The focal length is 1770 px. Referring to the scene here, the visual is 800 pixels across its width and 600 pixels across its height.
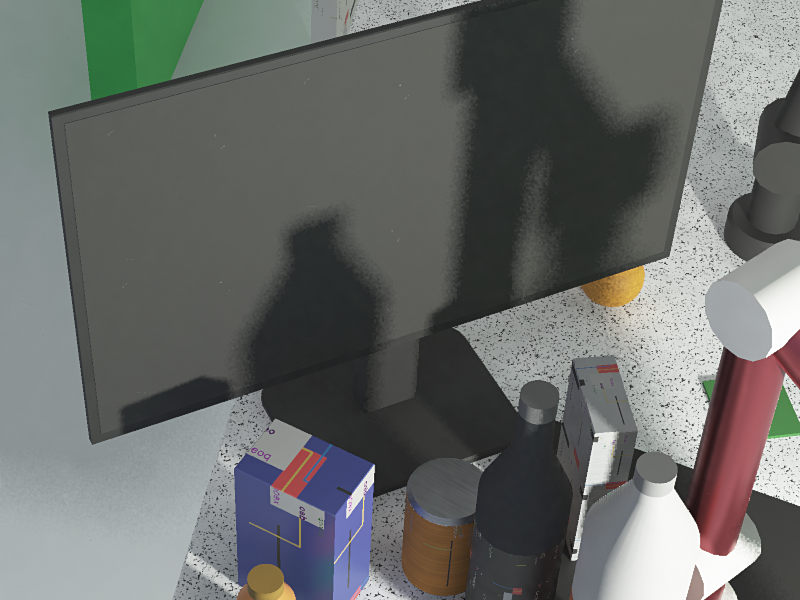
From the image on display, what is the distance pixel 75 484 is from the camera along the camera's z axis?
2710 millimetres

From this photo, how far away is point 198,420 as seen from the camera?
2812mm

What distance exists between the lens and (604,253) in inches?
66.29

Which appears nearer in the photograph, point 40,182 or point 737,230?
point 737,230

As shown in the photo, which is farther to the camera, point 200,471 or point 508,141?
point 200,471

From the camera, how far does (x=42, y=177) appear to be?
3203 millimetres

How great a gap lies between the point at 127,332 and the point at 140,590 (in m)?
1.195

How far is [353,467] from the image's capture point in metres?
1.455

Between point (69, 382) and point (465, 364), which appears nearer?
point (465, 364)

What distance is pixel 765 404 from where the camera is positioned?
1319mm

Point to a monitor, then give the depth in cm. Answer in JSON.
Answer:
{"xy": [372, 215], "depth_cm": 150.1}

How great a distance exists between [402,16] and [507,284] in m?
0.627

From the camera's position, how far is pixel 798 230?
1874 millimetres

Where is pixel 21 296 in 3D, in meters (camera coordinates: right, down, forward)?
(-0.640, -0.006, 2.989)

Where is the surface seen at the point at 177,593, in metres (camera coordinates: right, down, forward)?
(-0.196, 0.258, 1.556)

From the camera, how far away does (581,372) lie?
59.94 inches

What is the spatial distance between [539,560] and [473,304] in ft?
1.002

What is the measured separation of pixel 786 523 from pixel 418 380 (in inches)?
14.79
